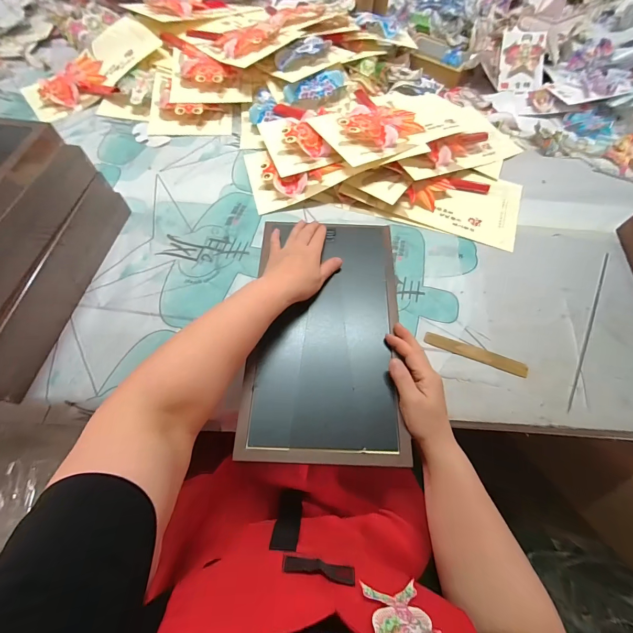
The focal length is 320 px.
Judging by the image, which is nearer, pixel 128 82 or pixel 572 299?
pixel 572 299

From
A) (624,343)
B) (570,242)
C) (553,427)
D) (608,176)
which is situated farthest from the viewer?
(608,176)

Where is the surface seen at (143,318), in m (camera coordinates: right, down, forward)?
(-0.260, 0.003, 0.477)

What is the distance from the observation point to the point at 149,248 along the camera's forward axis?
54.1cm

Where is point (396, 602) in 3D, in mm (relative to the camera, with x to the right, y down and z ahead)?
(63, 225, 250)

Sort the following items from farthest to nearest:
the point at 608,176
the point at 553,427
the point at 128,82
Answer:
the point at 128,82 → the point at 608,176 → the point at 553,427

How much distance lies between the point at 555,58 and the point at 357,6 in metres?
0.530

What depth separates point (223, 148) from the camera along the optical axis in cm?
67.0

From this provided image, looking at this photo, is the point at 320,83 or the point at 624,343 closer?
the point at 624,343

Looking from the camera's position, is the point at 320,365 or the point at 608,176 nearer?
the point at 320,365

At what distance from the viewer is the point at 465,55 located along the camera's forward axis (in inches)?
30.48

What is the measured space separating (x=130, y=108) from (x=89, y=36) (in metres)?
0.283

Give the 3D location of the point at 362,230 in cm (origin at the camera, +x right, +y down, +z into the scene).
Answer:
(7.2, -13.4, 49.7)

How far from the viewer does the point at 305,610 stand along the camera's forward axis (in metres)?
0.224

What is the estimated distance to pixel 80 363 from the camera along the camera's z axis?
1.450 ft

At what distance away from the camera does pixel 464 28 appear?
0.879 metres

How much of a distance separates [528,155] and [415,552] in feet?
2.534

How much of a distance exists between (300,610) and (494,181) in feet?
2.367

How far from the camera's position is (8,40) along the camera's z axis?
0.851 meters

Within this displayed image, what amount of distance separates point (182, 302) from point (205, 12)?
0.815 m

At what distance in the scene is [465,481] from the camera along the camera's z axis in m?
0.345

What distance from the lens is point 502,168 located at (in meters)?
0.653

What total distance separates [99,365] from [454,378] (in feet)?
1.620
